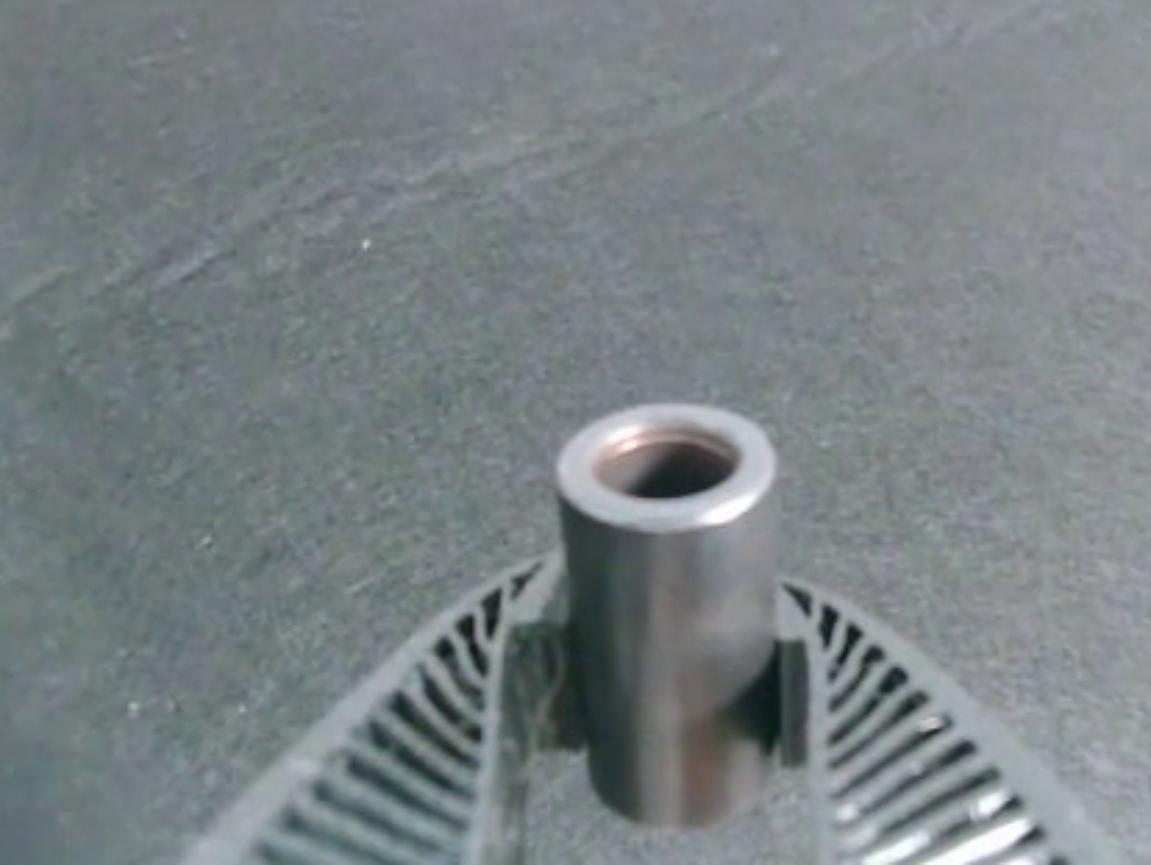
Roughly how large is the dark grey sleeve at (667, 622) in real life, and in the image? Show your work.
Actual size: about 4.4 cm
Edges: (667, 404), (667, 824)
Apparent size = 824 - 404 = 420 px
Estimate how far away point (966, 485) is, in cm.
28.9
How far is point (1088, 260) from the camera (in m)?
0.345
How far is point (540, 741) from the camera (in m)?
0.123
